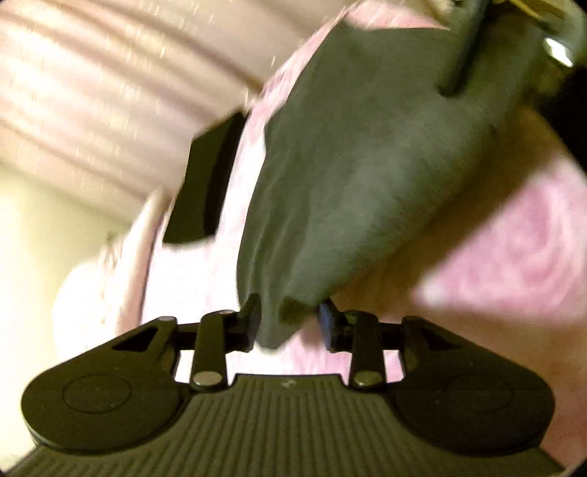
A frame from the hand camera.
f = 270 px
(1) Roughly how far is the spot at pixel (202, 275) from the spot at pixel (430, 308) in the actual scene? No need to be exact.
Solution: 388 mm
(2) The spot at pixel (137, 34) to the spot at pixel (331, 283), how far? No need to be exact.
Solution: 1019 mm
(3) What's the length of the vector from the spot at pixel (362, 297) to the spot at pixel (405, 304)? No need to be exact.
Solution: 33 mm
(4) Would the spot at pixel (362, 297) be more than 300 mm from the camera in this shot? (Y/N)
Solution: N
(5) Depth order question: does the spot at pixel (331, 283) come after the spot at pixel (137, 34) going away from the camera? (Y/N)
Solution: N
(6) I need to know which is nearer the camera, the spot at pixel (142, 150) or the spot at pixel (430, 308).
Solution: the spot at pixel (430, 308)
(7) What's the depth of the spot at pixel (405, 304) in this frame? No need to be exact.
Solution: 155 mm
